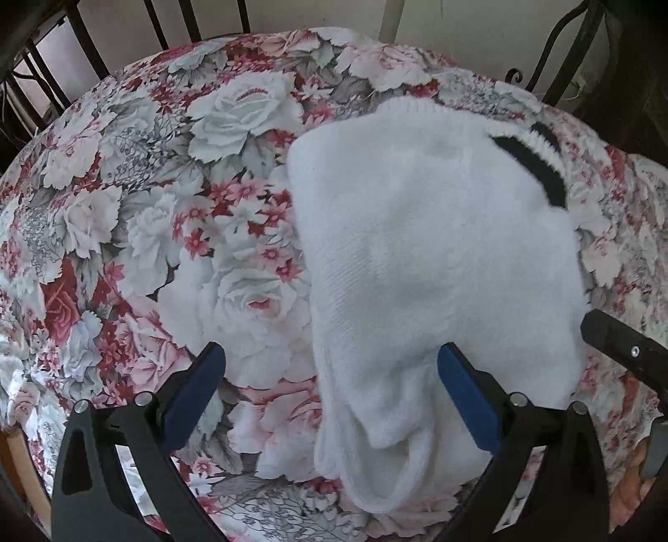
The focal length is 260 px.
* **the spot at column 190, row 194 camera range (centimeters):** 15.7
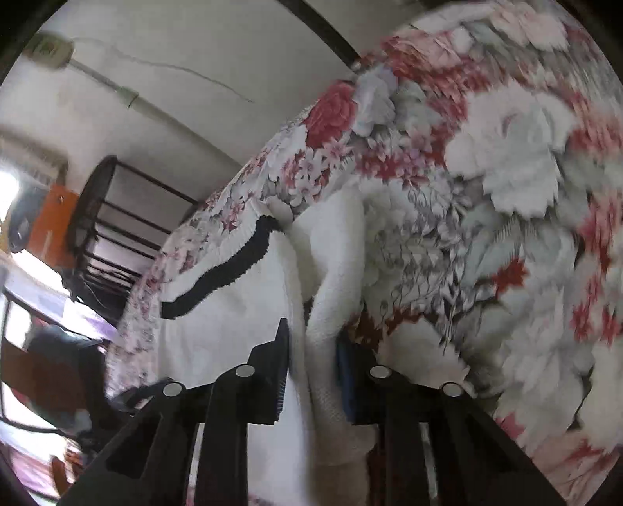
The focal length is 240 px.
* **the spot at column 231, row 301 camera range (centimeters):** 18.4
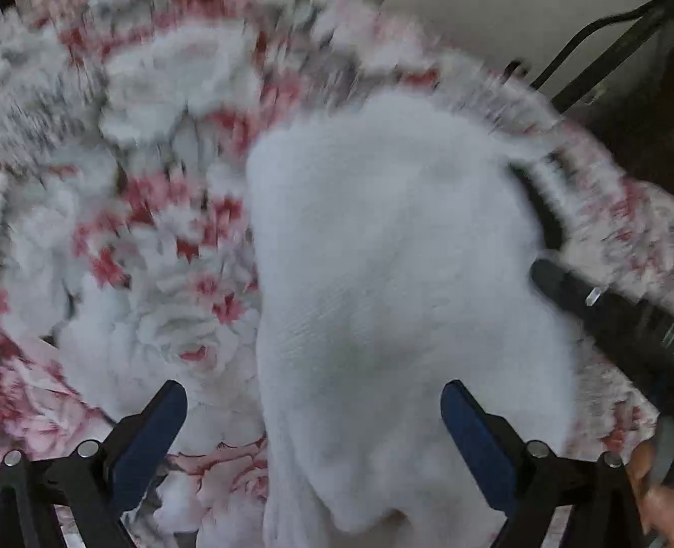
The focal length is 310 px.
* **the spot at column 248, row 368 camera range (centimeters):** 14.3
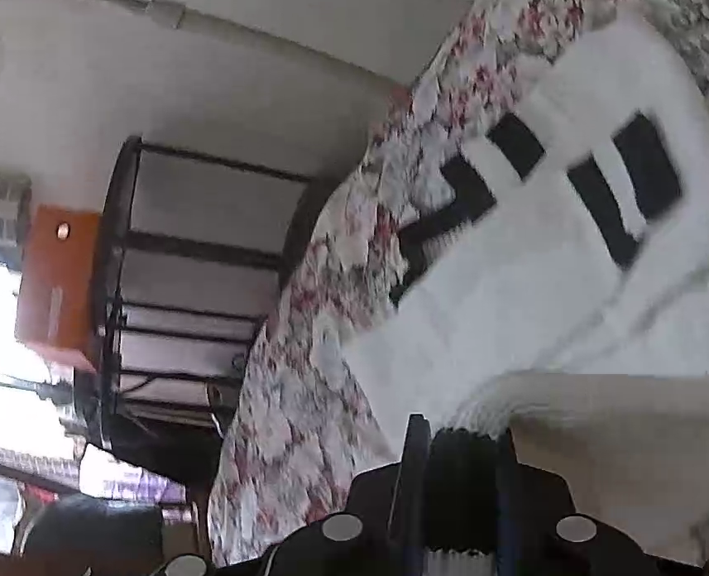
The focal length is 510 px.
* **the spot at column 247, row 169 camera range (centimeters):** 99.4
